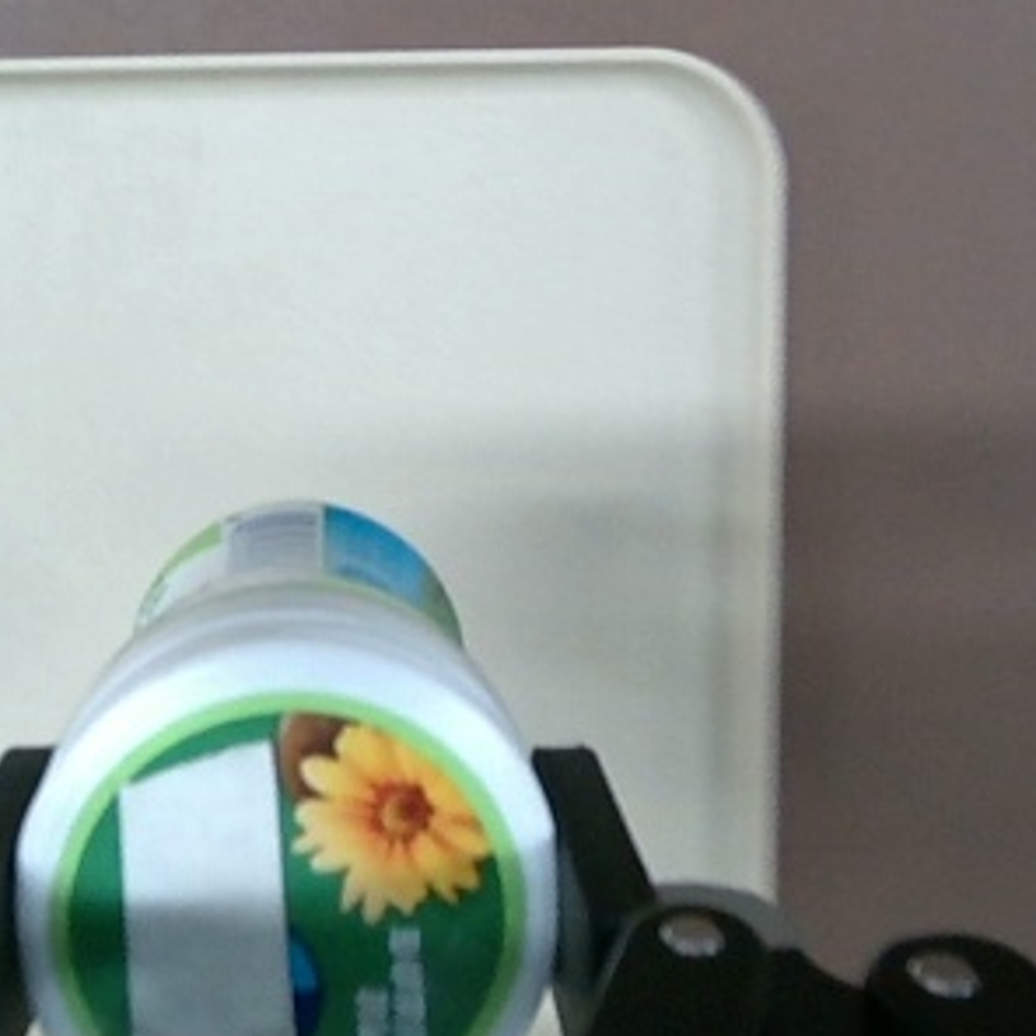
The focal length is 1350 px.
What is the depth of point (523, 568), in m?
0.36
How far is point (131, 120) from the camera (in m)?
0.35
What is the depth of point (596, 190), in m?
0.35
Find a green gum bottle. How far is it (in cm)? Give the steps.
Pixel: (288, 883)
Endpoints: (73, 721), (541, 1002)
Span in pixels = sqrt((541 - 73)**2 + (1002 - 721)**2) = 546 px
Real span ~ 5.3 cm
Distance = focal length * real span / span in pixels = 1350 * 5.3 / 546 = 13.1 cm
